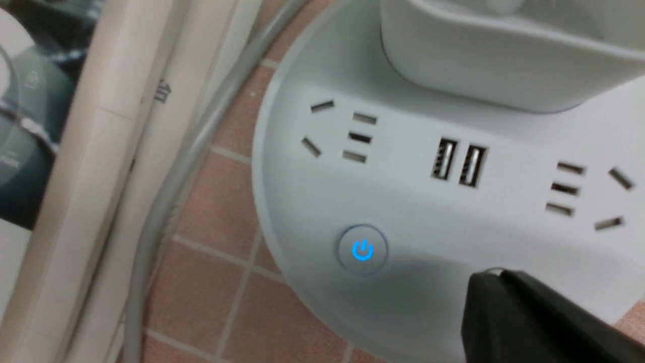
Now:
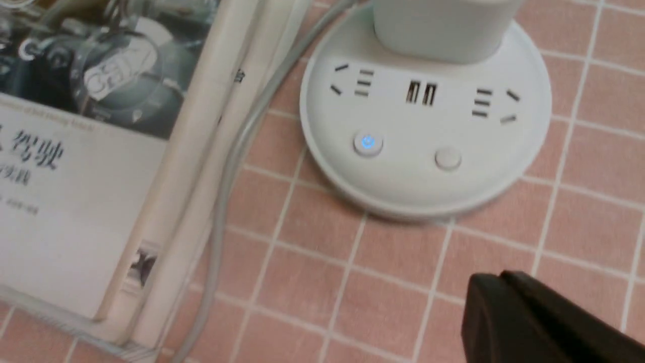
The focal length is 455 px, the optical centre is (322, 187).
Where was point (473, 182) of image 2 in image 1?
hidden
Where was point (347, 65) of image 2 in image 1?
[333, 102]
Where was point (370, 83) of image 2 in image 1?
[370, 139]
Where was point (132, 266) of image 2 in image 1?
out of view
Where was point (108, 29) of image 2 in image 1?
out of view
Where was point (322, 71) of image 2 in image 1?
[289, 109]
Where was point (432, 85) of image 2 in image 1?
[478, 148]
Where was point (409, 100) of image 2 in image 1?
[436, 173]
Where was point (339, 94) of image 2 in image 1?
[318, 154]
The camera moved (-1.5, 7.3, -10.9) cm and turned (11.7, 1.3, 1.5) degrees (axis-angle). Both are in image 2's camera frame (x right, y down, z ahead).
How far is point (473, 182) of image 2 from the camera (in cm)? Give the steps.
In image 1: hidden, so can't triangulate
Estimated depth ≈ 24.1 cm
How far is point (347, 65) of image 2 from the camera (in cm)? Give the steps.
In image 1: (333, 102)
Lens distortion: small
Corrected for the turn = (333, 102) rotated by (-11.7, -1.3, -1.5) degrees = (322, 196)
Disparity in y = 196 - 65 = 131 px
Pixels from centre = 196 - 187 = 9 px
Depth = (focal length × move down - pixels from centre × move ahead) / disparity = (455 × 7.3 - 9 × (-10.9)) / 131 = (3321.5 - (-98.1)) / 131 = 3419.6 / 131 = 26.1 cm
